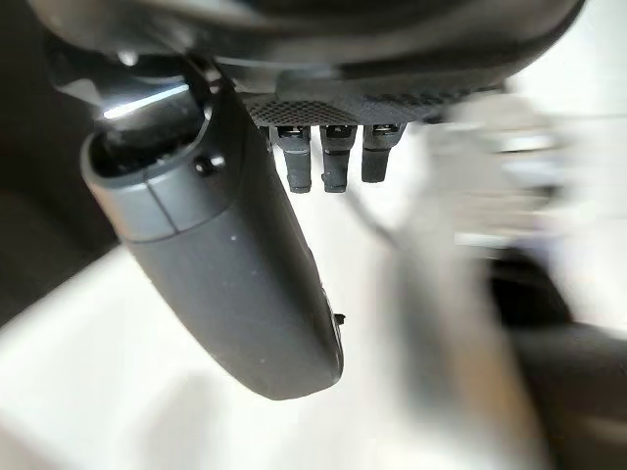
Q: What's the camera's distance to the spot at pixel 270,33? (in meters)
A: 0.042 meters
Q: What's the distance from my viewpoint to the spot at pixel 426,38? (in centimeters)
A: 4.4 centimeters
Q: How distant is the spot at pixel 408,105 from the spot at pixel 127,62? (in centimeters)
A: 5.5 centimeters
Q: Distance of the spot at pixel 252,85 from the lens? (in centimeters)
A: 5.5 centimeters
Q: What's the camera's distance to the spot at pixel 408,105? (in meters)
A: 0.067 meters
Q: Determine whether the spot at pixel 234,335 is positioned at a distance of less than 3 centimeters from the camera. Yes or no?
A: no
